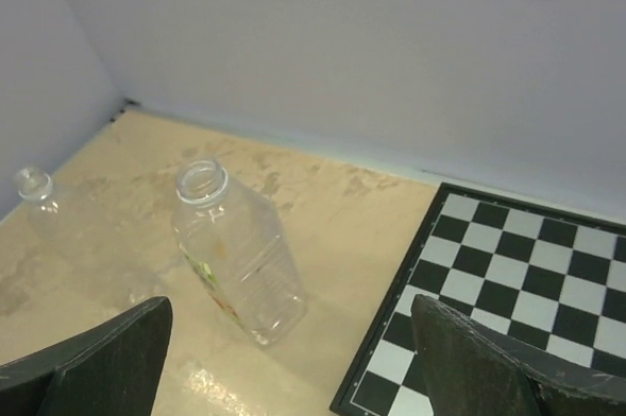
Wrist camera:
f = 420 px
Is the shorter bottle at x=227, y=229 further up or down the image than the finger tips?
up

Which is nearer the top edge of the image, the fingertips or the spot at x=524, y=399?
the fingertips

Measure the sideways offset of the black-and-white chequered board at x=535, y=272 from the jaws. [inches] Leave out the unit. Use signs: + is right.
9.9

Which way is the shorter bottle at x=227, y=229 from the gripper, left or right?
left

